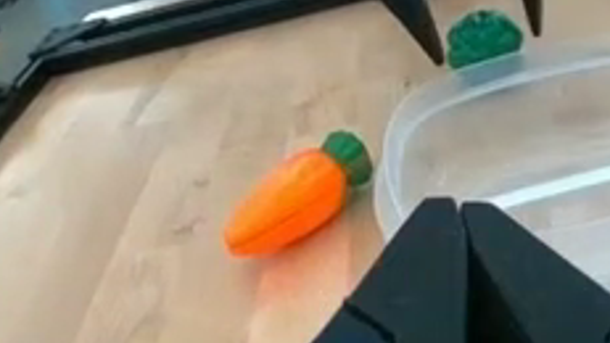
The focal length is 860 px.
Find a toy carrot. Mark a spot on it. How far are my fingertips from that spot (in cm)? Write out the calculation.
Where the fingertips would meet: pixel (469, 247), depth ≈ 11.0 cm
Toy carrot: pixel (297, 196), depth ≈ 44.5 cm
Ahead = object depth − fingertip depth = 44.5 − 11.0 = 33.5 cm
Right of the fingertips ≈ -5.8 cm
Down from the fingertips ≈ 3.2 cm
Straight-line distance = √(ahead² + right² + down²) = √(33.5² + (-5.8)² + 3.2²) = 34.1 cm
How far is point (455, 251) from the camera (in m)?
0.090
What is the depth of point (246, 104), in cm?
63.1
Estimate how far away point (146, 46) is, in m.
0.785
